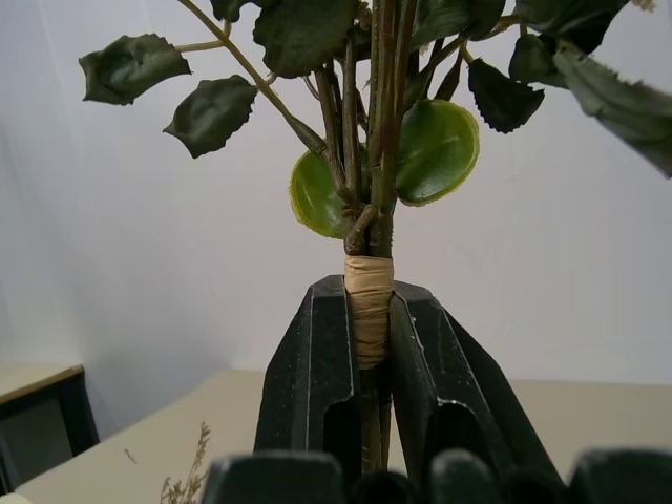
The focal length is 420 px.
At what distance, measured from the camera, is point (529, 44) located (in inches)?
3.95

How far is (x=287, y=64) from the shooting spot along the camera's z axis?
88 mm

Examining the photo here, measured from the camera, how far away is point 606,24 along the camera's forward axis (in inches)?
3.68

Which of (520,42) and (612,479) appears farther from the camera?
(520,42)

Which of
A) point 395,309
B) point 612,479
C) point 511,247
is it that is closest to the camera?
point 612,479

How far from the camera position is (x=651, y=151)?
0.080 m

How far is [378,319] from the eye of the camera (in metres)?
0.086

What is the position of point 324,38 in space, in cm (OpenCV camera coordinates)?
(-0.1, -4.5, 8.6)

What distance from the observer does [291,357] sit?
0.069 m

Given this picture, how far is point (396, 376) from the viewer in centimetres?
7.9

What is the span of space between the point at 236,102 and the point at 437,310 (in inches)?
2.64

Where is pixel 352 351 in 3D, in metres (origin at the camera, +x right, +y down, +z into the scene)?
(0.003, 0.016, 0.067)

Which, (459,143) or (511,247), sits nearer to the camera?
(459,143)

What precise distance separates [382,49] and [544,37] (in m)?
0.041

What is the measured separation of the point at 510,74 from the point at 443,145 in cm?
3.5

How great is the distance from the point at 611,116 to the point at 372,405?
0.076m

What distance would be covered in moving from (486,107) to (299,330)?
8.1 cm

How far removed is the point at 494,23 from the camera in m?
0.094

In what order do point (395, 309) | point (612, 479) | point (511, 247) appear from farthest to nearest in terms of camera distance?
point (511, 247)
point (395, 309)
point (612, 479)

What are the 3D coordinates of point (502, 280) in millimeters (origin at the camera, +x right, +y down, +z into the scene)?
(233, 38, 563)

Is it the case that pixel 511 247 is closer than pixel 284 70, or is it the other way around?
pixel 284 70

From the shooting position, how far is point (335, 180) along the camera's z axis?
0.310 feet

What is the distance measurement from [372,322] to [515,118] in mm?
70
